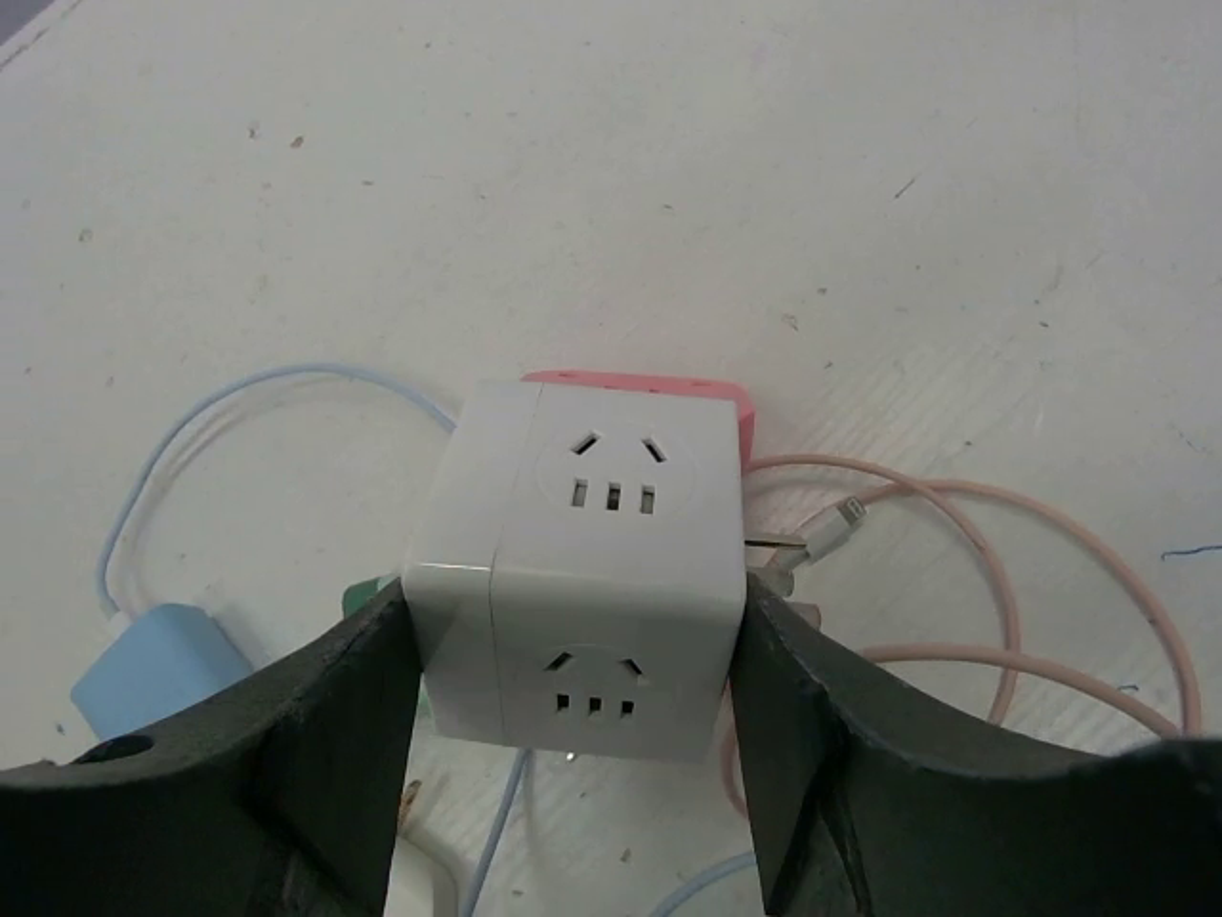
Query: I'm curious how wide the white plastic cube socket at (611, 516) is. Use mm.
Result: The white plastic cube socket at (611, 516): about 56 millimeters.
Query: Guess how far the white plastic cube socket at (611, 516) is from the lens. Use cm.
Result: I'd say 13 centimeters.
